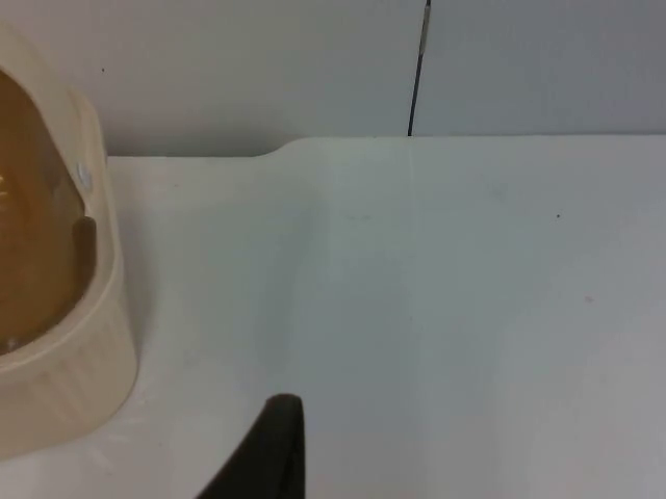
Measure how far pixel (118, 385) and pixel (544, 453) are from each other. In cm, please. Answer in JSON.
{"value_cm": 30.3}
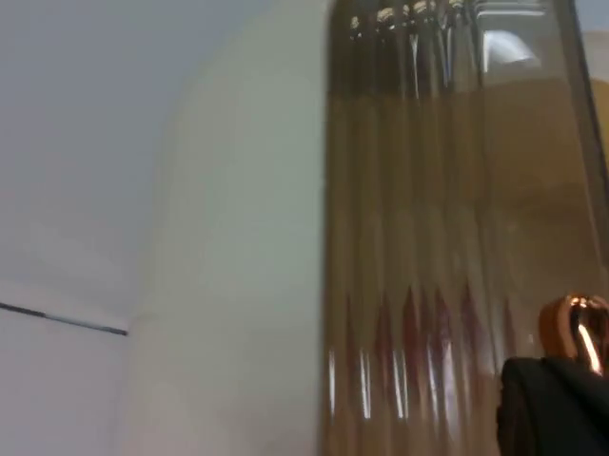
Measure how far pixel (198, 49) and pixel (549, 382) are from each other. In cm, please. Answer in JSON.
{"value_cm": 41.1}
